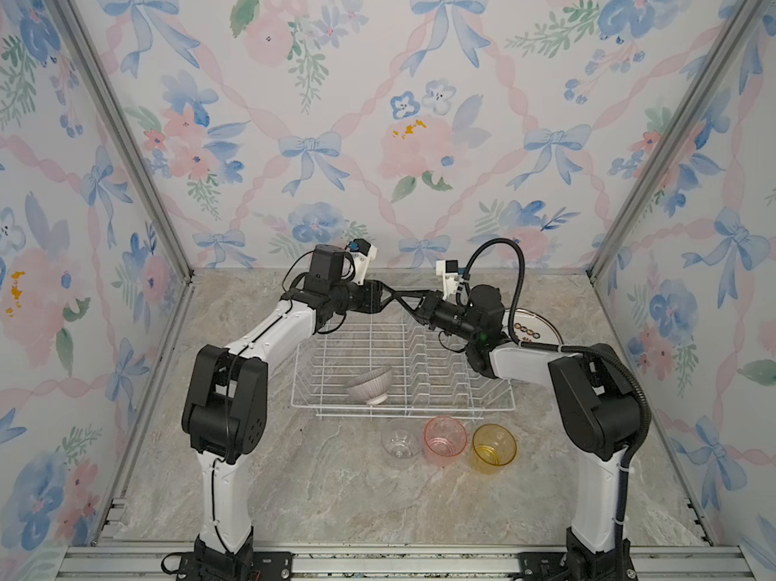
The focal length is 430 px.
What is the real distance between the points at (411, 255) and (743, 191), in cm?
71.6
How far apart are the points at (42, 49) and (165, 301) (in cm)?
60.5
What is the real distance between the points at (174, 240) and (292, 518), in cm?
77.8
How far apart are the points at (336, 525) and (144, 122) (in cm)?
92.4
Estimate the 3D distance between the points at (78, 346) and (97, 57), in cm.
55.5
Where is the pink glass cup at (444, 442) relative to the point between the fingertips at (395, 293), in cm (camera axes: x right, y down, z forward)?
10.2, 31.6, -0.9
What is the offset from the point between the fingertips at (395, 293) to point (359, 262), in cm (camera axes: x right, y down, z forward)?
-7.8, -6.0, -5.3
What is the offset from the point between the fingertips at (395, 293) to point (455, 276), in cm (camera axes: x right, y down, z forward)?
12.0, -3.4, -3.4
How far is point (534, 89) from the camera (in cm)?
88.4
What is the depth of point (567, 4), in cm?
77.6
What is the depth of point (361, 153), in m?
0.989
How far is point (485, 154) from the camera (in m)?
0.991
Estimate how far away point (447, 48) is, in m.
0.831
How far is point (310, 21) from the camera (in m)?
0.797
